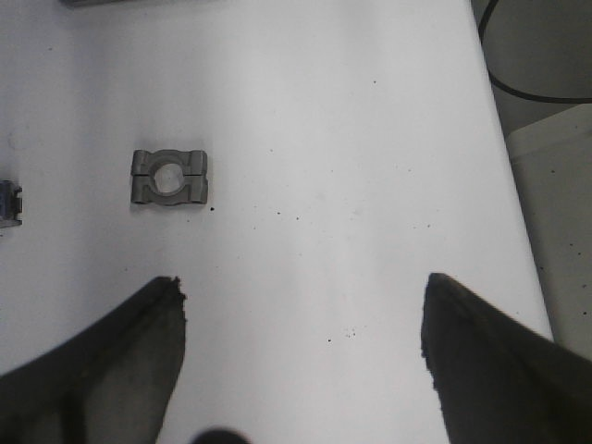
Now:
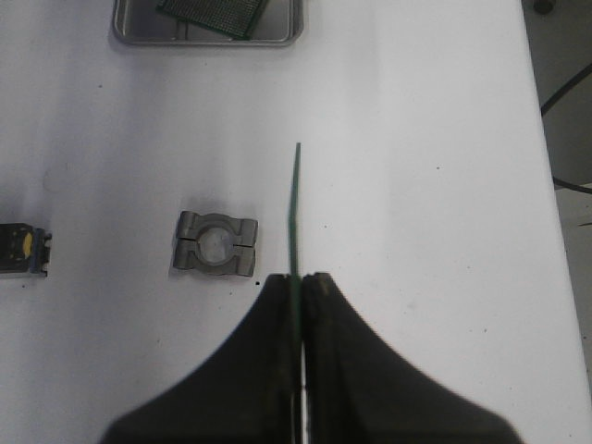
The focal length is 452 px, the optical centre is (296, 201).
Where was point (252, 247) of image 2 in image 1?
[201, 175]
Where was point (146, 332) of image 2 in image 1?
[114, 263]
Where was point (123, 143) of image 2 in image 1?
[76, 98]
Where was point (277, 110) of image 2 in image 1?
[217, 48]
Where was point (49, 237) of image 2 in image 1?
[19, 189]
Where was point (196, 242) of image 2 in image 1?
[150, 178]
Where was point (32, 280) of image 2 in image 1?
[9, 229]
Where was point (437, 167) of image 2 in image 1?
[374, 82]
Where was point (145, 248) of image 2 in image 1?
[106, 189]
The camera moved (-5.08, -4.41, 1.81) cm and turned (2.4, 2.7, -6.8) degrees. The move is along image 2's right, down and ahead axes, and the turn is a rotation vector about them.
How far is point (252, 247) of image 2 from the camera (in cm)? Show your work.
Same point in image 1: (201, 175)
Lens distortion: small
Without the rotation = (201, 175) rotated by (-2.4, -2.7, 6.8) degrees = (181, 181)
Shift in x = 181 − 252 = -71 px
Pixels from centre = 181 − 296 = -115 px
Depth = (focal length × move right − pixels from centre × move ahead) / shift = (452 × (-5.08) − (-115) × 1.81) / (-71) = (-2296.16 − (-208.15)) / (-71) = -2088.01 / (-71) = 29.4 cm
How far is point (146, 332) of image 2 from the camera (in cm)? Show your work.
Same point in image 1: (114, 263)
Lens distortion: small
Without the rotation = (114, 263) rotated by (-2.4, -2.7, 6.8) degrees = (80, 260)
Shift in y = 260 − 332 = -72 px
Pixels from centre = 260 − 201 = 59 px
Depth = (focal length × move down − pixels from centre × move ahead) / shift = (452 × (-4.41) − 59 × 1.81) / (-72) = (-1993.32 − 106.79) / (-72) = -2100.11 / (-72) = 29.2 cm
